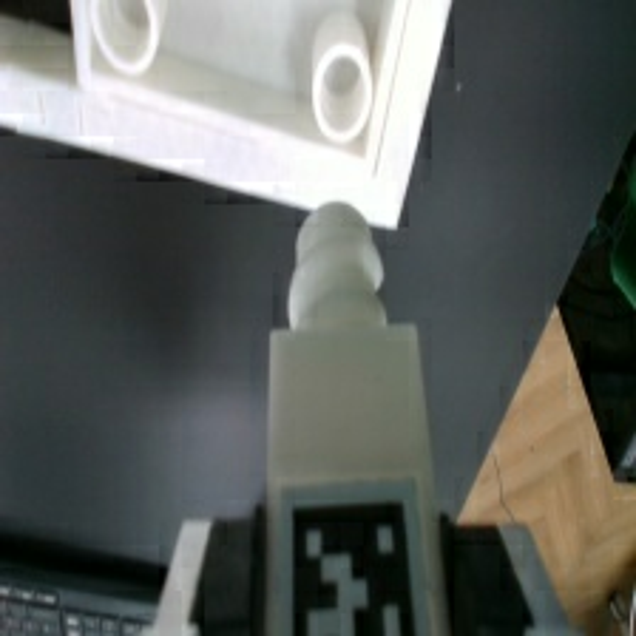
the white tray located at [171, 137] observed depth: 25.1 cm.
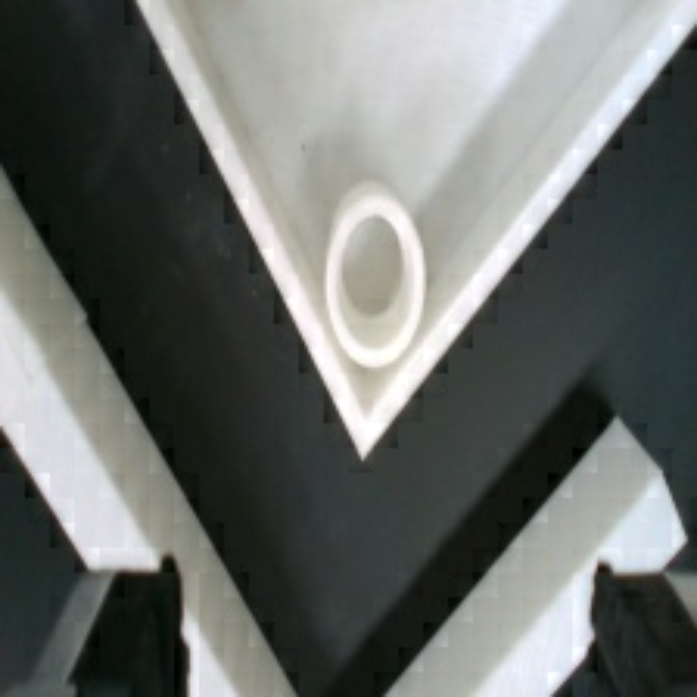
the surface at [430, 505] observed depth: 20.1 cm.
